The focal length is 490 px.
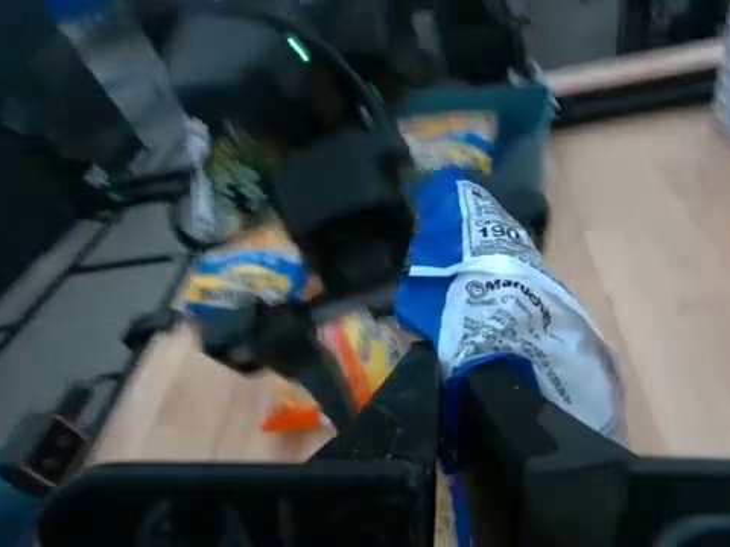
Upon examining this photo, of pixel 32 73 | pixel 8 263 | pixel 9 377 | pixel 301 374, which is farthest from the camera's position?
pixel 32 73

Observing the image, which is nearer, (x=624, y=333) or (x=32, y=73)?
(x=624, y=333)

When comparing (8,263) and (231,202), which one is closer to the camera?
(231,202)

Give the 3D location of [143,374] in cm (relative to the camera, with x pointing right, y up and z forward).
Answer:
(-19.8, -9.1, 45.0)

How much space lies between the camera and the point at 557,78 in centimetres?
68.1

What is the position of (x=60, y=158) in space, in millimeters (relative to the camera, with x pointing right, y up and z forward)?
(-420, 158, 695)

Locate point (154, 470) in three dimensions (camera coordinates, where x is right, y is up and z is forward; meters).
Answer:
(-0.015, -0.014, 0.036)

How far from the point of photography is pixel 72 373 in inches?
69.49

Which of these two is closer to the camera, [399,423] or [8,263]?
[399,423]

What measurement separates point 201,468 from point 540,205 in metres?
0.215

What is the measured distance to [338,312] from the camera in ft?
0.818

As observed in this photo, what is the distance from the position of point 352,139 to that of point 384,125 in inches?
0.61

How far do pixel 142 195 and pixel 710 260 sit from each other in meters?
0.702

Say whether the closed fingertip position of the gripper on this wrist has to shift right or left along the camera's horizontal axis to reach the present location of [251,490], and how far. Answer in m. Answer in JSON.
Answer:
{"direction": "left", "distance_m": 0.024}

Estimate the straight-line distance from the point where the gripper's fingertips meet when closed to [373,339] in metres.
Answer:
0.261

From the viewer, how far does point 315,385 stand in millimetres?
231

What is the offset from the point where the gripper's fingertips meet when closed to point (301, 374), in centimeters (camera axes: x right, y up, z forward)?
(-4.5, -2.8, 12.5)

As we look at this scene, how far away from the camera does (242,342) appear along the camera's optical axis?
0.781ft

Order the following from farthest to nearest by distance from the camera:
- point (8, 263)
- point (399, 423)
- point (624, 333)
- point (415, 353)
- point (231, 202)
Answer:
point (8, 263) > point (231, 202) > point (624, 333) > point (415, 353) > point (399, 423)

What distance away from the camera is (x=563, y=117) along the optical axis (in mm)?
588

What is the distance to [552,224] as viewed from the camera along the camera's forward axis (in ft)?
1.519

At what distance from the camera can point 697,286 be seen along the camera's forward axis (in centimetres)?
36.2

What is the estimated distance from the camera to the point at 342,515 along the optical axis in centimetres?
3.6

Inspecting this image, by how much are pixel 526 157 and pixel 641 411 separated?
0.255 meters

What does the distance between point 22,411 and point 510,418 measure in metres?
2.035

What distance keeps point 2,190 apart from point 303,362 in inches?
108.93

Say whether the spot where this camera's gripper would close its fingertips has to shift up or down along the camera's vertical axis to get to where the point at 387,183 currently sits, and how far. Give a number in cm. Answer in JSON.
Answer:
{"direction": "up", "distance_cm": 5.6}
